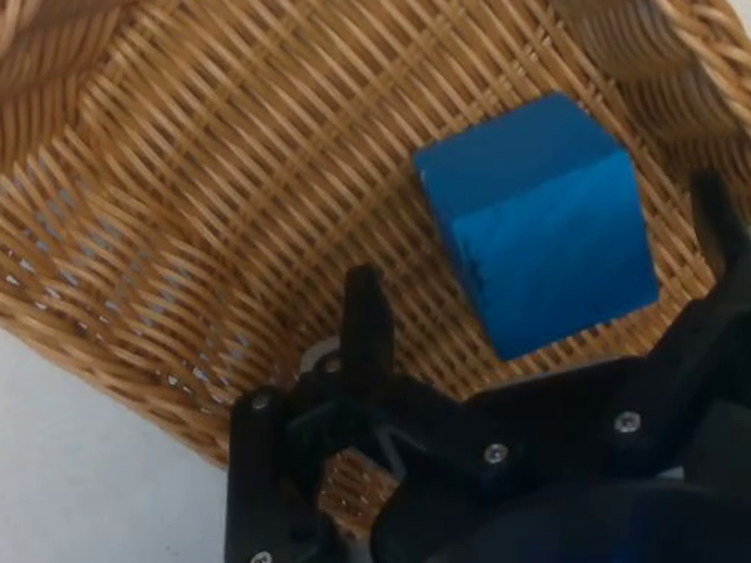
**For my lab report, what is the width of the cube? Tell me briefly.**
roughly 0.051 metres

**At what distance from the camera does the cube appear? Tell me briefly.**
Approximately 0.238 metres.

